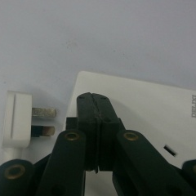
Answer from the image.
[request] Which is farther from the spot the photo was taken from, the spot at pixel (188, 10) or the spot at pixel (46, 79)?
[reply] Looks like the spot at pixel (188, 10).
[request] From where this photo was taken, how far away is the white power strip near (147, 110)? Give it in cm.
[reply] 11.7 centimetres, roughly.
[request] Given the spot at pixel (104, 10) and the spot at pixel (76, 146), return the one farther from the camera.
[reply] The spot at pixel (104, 10).
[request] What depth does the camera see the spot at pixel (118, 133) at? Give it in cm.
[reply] 7.4 centimetres from the camera.
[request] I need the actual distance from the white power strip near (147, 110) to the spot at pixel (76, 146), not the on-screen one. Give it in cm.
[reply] roughly 6.5 centimetres
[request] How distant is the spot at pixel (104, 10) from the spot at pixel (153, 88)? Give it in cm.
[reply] I'd say 9.5 centimetres.
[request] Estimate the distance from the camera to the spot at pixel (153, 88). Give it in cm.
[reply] About 12.1 centimetres from the camera.
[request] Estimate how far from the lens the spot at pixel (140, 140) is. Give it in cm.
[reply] It's roughly 7.1 centimetres from the lens.
